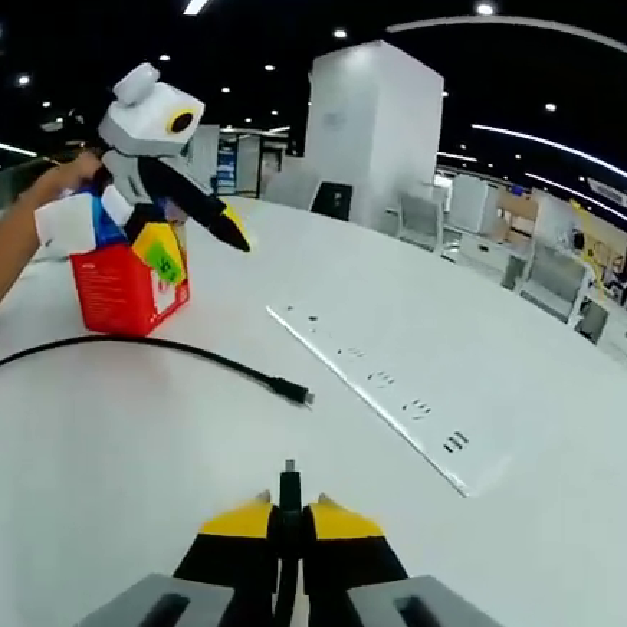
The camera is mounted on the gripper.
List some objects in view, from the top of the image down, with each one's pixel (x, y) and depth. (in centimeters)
1. white office chair: [420, 219], 200.4 cm
2. white drawer cabinet: [473, 249], 168.4 cm
3. red box: [118, 292], 24.3 cm
4. white power strip: [396, 367], 26.3 cm

